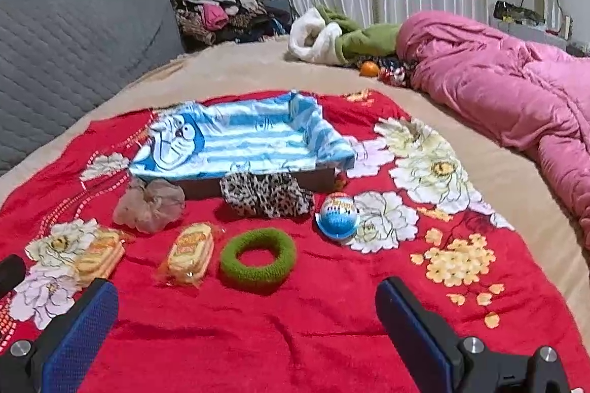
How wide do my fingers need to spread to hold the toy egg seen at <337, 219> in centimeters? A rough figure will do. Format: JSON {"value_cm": 5}
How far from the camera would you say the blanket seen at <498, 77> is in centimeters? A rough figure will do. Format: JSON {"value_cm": 52}
